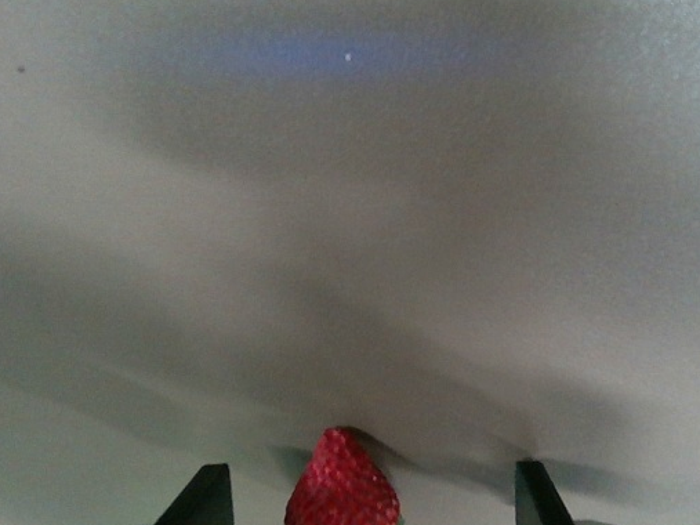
Relative to the gripper's current aim, how far over and up or down is the strawberry in cm? Approximately 0.7 centimeters to the left and 0.2 centimeters down.
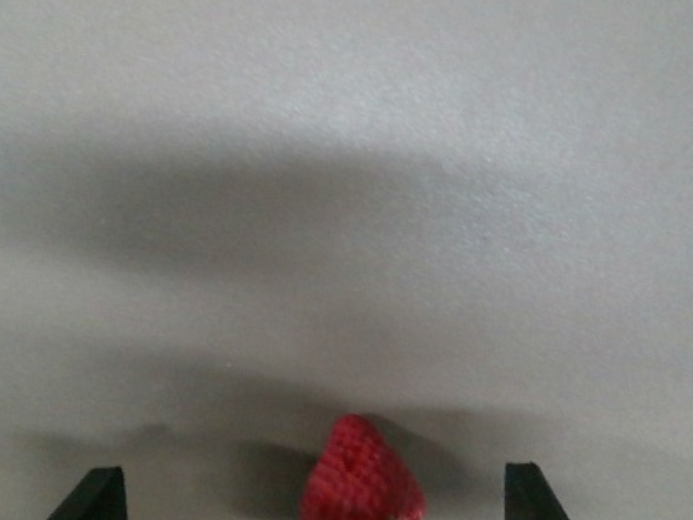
Relative to the gripper's current aim, how far over and up or down is the strawberry in cm? Approximately 1.2 centimeters to the right and 0.0 centimeters down.
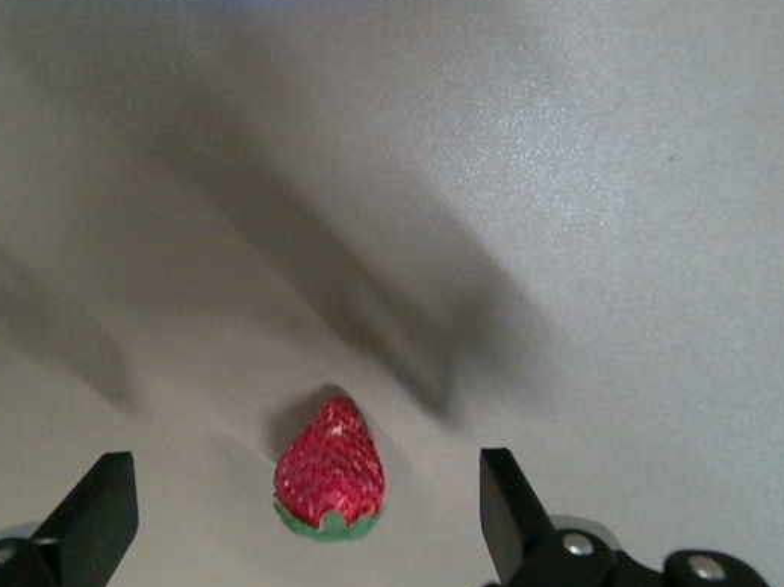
Relative to the gripper's current aim, how far over and up or down is the red strawberry in cm? Approximately 0.6 centimeters to the right and 0.1 centimeters down.
